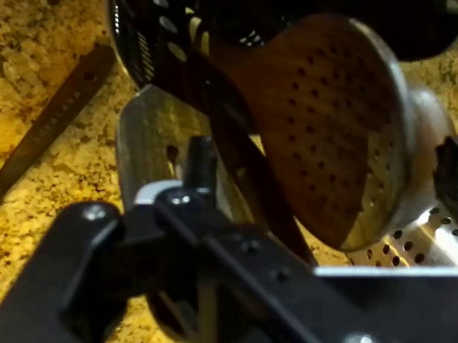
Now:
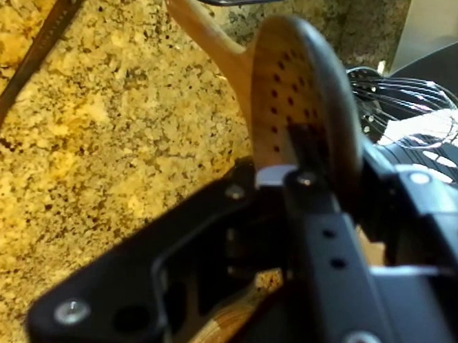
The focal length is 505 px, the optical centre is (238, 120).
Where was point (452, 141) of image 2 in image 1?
out of view
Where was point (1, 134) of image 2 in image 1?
out of view
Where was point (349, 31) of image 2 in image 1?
out of view
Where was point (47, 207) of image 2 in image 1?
hidden
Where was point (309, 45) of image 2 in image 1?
moved
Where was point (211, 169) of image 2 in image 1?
hidden
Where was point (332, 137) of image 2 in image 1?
moved
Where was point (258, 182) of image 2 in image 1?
on the gripper
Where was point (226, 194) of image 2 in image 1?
on the gripper
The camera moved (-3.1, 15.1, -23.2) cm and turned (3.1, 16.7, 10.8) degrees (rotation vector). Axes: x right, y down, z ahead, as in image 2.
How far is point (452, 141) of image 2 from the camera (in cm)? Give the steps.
In image 1: out of view, so can't triangulate
Depth by eye ~ 61.0 cm
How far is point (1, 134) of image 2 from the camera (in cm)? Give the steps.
In image 1: out of view, so can't triangulate
Depth by eye ~ 56.4 cm
